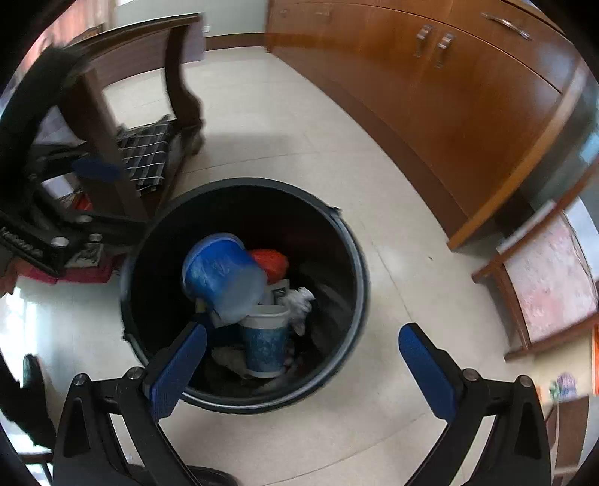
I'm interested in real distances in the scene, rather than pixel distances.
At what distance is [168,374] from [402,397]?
45.6 centimetres

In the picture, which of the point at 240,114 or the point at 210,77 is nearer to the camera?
the point at 240,114

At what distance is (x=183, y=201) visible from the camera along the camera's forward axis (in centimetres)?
22.9

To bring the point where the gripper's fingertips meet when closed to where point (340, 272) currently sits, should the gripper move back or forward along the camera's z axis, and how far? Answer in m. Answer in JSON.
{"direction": "forward", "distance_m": 0.119}

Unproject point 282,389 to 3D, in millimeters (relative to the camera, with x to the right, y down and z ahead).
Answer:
(-15, 101, 155)

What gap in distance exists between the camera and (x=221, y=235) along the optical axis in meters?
0.24

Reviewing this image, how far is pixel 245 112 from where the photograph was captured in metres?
0.78

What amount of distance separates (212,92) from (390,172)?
3.131ft

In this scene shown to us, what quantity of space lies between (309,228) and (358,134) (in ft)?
2.35

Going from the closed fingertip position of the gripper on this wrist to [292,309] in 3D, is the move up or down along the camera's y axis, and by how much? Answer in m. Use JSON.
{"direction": "down", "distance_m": 0.037}

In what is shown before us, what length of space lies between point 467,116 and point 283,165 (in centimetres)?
53.5

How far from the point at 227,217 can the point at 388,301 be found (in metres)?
0.37

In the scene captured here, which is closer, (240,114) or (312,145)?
(312,145)

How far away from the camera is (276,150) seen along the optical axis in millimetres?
661

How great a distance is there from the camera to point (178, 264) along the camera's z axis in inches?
10.75

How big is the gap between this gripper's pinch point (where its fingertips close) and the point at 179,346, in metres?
0.07

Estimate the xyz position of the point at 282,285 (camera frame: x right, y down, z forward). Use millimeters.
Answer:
(-29, 42, 344)

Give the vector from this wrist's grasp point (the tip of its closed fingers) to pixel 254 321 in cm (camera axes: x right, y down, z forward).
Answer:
(-5.7, 3.9, 13.3)

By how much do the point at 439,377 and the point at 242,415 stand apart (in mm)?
377

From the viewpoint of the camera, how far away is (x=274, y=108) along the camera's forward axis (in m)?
0.81

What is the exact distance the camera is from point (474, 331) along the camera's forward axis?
1.486 ft

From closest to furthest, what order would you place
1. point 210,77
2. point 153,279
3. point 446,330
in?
point 153,279 → point 446,330 → point 210,77

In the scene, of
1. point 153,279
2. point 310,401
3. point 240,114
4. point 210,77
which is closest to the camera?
point 153,279

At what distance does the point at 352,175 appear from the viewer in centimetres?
64.9

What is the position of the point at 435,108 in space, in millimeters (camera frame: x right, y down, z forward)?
(374, -417, 457)

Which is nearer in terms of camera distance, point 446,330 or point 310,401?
point 310,401

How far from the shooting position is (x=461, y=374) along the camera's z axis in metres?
0.06
